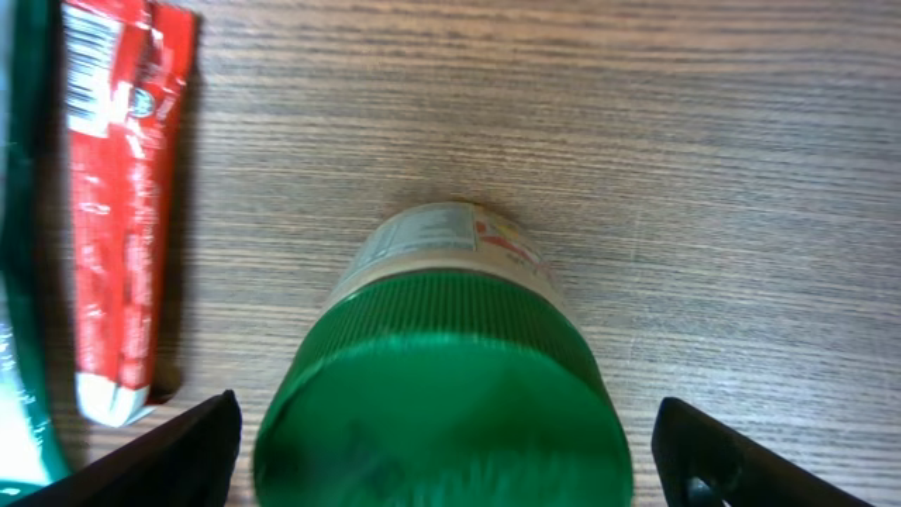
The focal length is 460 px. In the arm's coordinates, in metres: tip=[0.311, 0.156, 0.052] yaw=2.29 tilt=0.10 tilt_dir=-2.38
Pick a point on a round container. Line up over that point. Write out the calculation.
Round container: at (442, 409)
Going straight down, the gripper lands at: (447, 293)
Error right in the picture ≈ 0.000 m
Error up in the picture ≈ 0.018 m (measured in the arm's xy plane; from this camera angle, the point appears below the landing spot)
Picture right, in the arm's axes = (cos(yaw), sin(yaw)) = (cos(2.29), sin(2.29)) = (-0.659, 0.752)
Picture up, in the arm's axes = (-sin(yaw), cos(yaw)) = (-0.752, -0.659)
Move = error right × picture right + error up × picture up = 0.000 × (-0.659, 0.752) + 0.018 × (-0.752, -0.659) = (-0.014, -0.012) m
Goal = tip + move = (0.311, 0.156) + (-0.014, -0.012) = (0.297, 0.144) m
Length of the move = √((-0.014)² + (-0.012)²) = 0.018 m
Lined up before the move (within 0.02 m)? 0.018 < 0.02, so yes
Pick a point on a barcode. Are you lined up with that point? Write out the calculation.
Barcode: at (92, 30)
Going straight down, the gripper lands at: (447, 293)
Error right in the picture ≈ -0.098 m
Error up in the picture ≈ 0.081 m
Picture right, in the arm's axes = (cos(yaw), sin(yaw)) = (cos(2.29), sin(2.29)) = (-0.659, 0.752)
Picture up, in the arm's axes = (-sin(yaw), cos(yaw)) = (-0.752, -0.659)
Move = error right × picture right + error up × picture up = -0.098 × (-0.659, 0.752) + 0.081 × (-0.752, -0.659) = (0.004, -0.127) m
Goal = tip + move = (0.311, 0.156) + (0.004, -0.127) = (0.315, 0.029) m
Length of the move = √(0.004² + (-0.127)²) = 0.127 m
Lined up (within 0.02 m)? 0.127 ≥ 0.02, so no
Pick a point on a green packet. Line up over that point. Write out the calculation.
Green packet: at (33, 464)
Going straight down, the gripper lands at: (447, 293)
Error right in the picture ≈ -0.159 m
Error up in the picture ≈ -0.069 m
Picture right, in the arm's axes = (cos(yaw), sin(yaw)) = (cos(2.29), sin(2.29)) = (-0.659, 0.752)
Picture up, in the arm's axes = (-sin(yaw), cos(yaw)) = (-0.752, -0.659)
Move = error right × picture right + error up × picture up = -0.159 × (-0.659, 0.752) + (-0.069) × (-0.752, -0.659) = (0.157, -0.074) m
Goal = tip + move = (0.311, 0.156) + (0.157, -0.074) = (0.468, 0.082) m
Length of the move = √(0.157² + (-0.074)²) = 0.174 m
Lined up before the move (within 0.02 m)? 0.174 ≥ 0.02, so no
